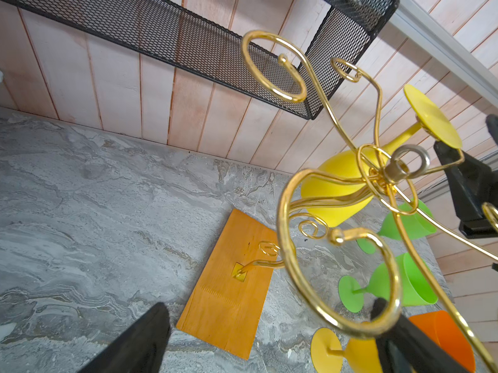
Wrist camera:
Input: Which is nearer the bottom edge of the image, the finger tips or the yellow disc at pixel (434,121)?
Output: the finger tips
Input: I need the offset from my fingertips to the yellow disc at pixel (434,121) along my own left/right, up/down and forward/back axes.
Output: 14.9 centimeters right / 5.6 centimeters up / 13.3 centimeters forward
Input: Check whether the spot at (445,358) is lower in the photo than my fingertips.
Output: yes
